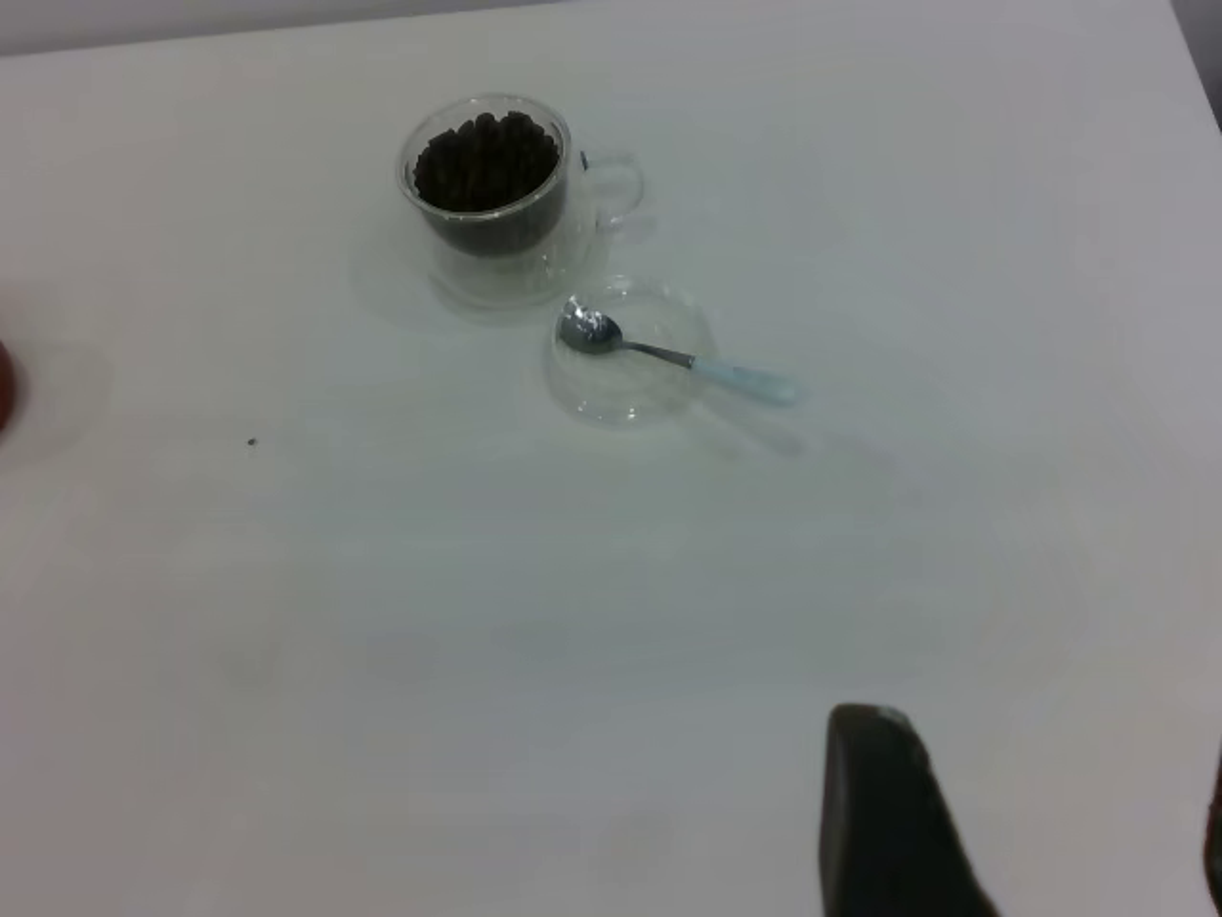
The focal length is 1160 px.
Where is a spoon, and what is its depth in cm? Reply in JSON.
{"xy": [587, 329], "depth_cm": 59.2}
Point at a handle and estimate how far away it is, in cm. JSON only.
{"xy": [766, 386], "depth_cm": 56.4}
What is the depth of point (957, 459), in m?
0.532
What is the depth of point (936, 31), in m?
0.680
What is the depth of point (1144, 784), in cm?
45.0
